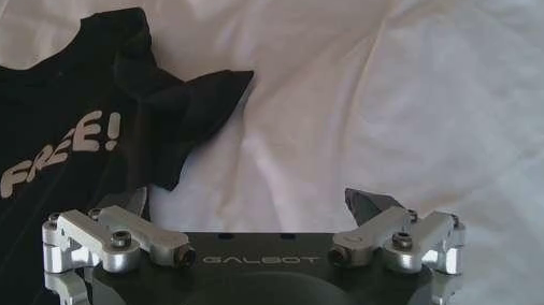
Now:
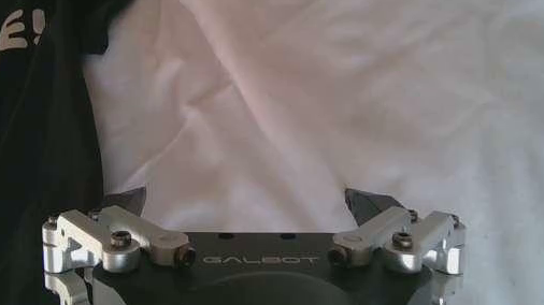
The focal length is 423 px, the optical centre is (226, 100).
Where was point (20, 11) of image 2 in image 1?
[100, 112]
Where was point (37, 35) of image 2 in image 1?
[110, 140]
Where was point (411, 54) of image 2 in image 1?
out of view
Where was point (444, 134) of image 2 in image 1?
out of view
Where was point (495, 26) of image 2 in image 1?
out of view
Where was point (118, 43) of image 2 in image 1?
[188, 184]
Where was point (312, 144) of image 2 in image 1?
out of view
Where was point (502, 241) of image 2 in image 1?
out of view
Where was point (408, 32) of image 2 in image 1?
[490, 296]
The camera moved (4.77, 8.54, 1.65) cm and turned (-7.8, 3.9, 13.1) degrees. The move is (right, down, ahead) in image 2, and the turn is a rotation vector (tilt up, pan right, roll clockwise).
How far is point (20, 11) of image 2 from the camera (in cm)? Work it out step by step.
In image 1: (100, 112)
Lens distortion: small
Without the rotation = (100, 112) rotated by (7.8, -3.9, -13.1) degrees = (68, 87)
Parallax in y = 87 - 11 = 76 px
Pixels from centre = 87 - 100 = -13 px
Depth = (focal length * move down - pixels from centre * move ahead) / parallax = (423 * 8.54 - (-13) * 1.65) / 76 = (3612.42 - (-21.45)) / 76 = 3633.87 / 76 = 47.8 cm
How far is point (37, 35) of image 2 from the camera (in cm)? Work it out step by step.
In image 1: (110, 140)
Lens distortion: small
Without the rotation = (110, 140) rotated by (7.8, -3.9, -13.1) degrees = (85, 112)
Parallax in y = 112 - 35 = 77 px
Pixels from centre = 112 - 100 = 12 px
Depth = (focal length * move down - pixels from centre * move ahead) / parallax = (423 * 8.54 - 12 * 1.65) / 77 = (3612.42 - 19.8) / 77 = 3592.62 / 77 = 46.7 cm
